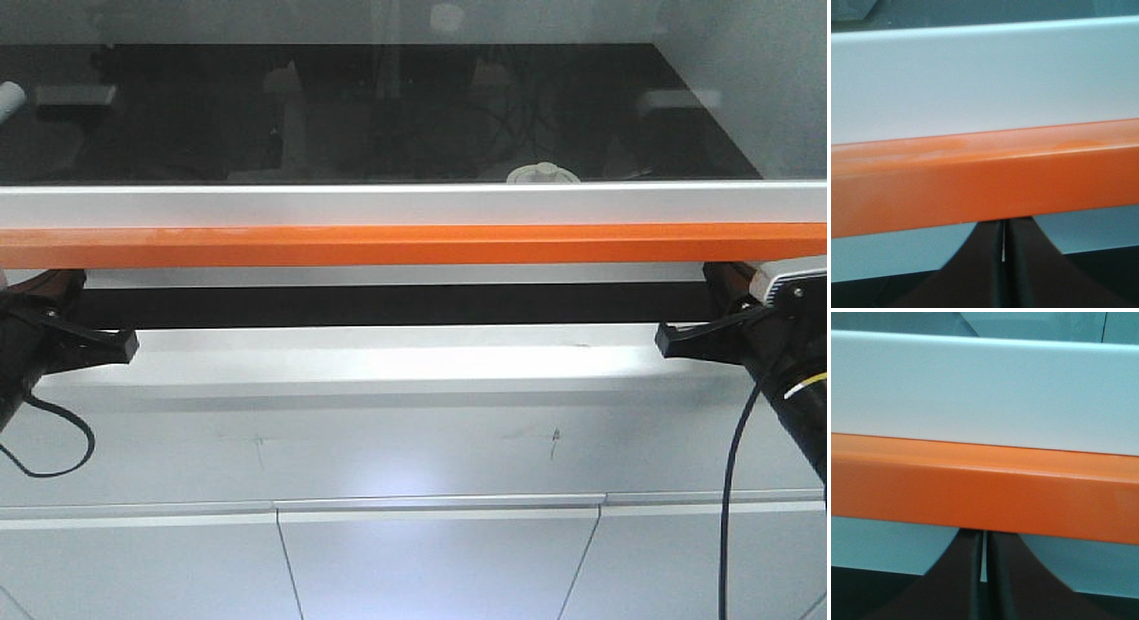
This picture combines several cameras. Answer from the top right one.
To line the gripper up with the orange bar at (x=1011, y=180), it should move 0.1 in to the right and 1.0 in up.
